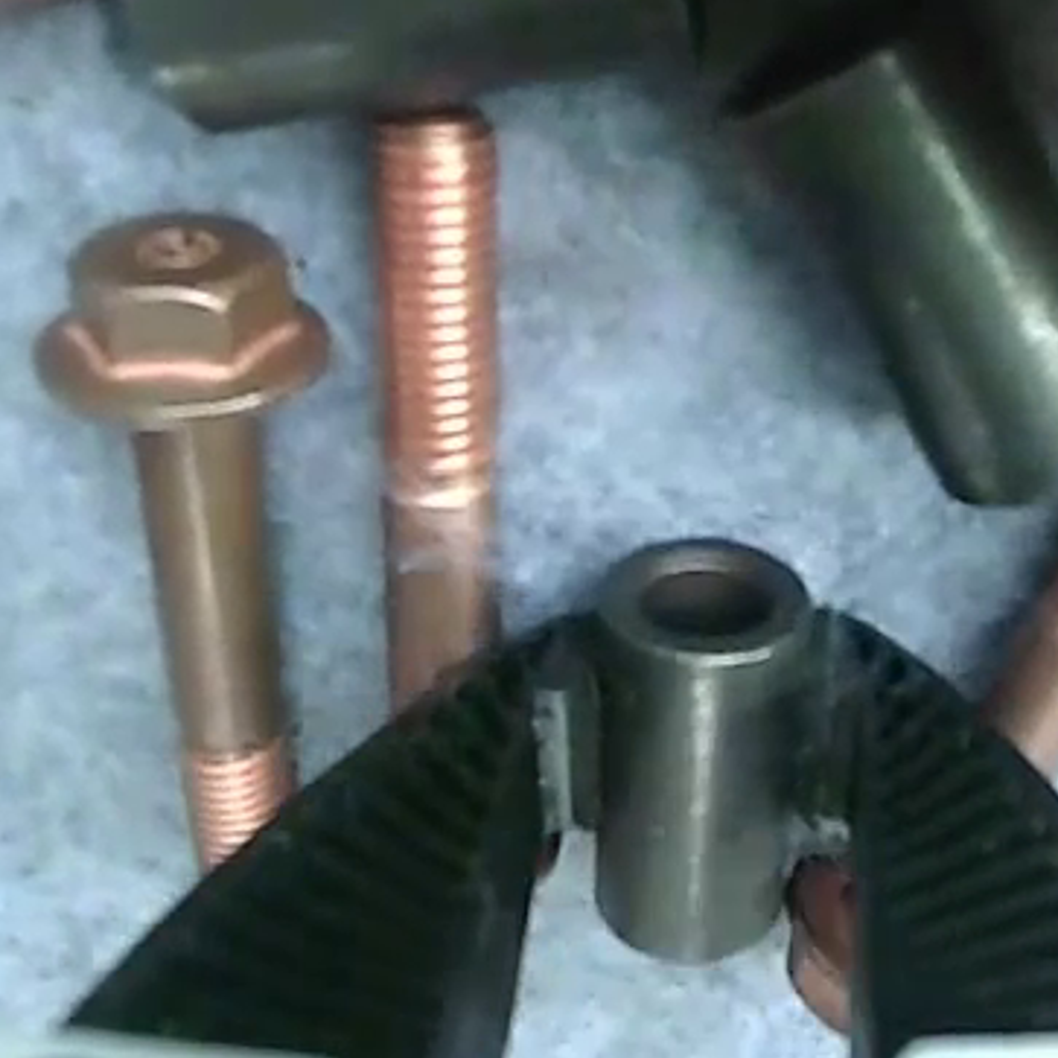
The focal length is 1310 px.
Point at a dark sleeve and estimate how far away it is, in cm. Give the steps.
Pixel: (692, 805)
Edge pixels: (693, 540), (693, 963)
Apparent span = 963 - 540 = 423 px
Real span ~ 3.7 cm
Depth = focal length * real span / apparent span = 1310 * 3.7 / 423 = 11.5 cm
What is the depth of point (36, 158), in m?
0.10
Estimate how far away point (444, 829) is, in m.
0.09
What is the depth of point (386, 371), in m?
0.10
